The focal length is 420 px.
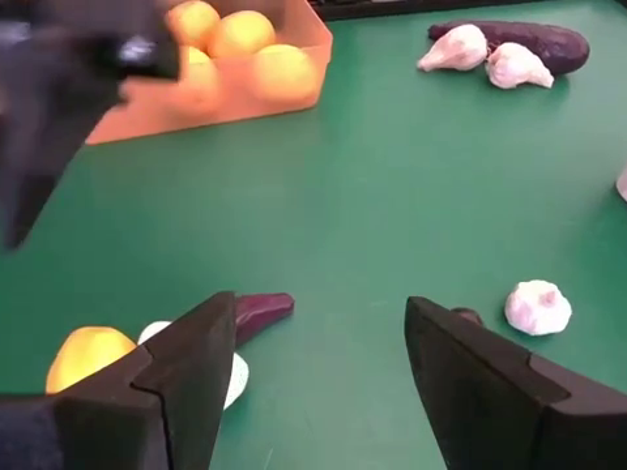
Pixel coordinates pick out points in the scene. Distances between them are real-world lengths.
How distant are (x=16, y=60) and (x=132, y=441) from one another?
13.8 centimetres

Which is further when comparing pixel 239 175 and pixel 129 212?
pixel 239 175

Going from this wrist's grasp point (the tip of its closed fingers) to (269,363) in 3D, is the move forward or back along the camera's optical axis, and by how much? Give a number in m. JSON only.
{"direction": "forward", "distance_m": 0.147}

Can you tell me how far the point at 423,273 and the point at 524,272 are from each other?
0.231 ft

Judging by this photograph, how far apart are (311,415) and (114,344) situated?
0.116 m

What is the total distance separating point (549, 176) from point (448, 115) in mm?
107

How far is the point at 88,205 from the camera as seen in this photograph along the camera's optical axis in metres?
0.331

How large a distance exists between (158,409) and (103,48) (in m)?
0.129

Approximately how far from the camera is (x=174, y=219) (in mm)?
325

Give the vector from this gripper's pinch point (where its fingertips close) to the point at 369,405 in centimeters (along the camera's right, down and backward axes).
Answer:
(2.9, 7.9, -13.4)

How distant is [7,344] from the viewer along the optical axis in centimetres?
25.6

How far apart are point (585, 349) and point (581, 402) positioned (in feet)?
0.822

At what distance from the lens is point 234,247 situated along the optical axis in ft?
1.018

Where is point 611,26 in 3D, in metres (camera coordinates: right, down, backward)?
(0.358, -0.251, -0.533)

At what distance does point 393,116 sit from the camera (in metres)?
0.414

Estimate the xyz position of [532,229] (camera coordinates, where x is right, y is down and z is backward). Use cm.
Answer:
(16.4, -0.4, -33.0)

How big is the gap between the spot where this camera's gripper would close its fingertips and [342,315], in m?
0.174

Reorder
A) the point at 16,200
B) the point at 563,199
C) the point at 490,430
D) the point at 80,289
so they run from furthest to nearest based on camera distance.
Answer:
the point at 563,199, the point at 80,289, the point at 16,200, the point at 490,430

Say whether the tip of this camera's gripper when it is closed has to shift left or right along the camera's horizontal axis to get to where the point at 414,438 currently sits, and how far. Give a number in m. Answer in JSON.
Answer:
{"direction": "right", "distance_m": 0.052}

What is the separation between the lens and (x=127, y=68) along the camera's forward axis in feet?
0.493

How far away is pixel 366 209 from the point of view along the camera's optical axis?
0.337 meters

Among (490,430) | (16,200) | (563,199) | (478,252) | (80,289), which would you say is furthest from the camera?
(563,199)

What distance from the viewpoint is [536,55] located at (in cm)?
44.3

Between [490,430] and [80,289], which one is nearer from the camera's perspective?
[490,430]

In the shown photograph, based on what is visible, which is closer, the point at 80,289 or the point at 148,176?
the point at 80,289

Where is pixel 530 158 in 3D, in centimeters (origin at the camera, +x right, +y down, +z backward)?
(18.8, -6.6, -37.9)

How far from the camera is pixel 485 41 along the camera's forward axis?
1.458ft
